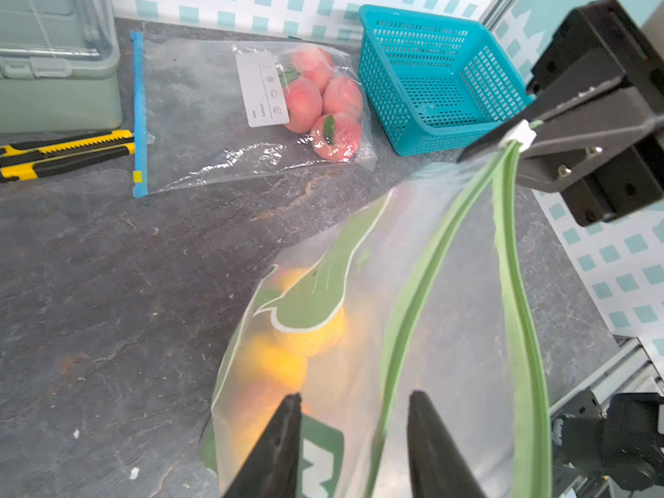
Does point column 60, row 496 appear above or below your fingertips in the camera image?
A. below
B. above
A. below
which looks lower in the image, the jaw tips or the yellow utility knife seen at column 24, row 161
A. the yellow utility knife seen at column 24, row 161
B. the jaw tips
B. the jaw tips
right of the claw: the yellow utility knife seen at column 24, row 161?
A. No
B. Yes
A. No
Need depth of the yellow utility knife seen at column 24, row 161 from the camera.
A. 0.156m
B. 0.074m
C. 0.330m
C. 0.330m
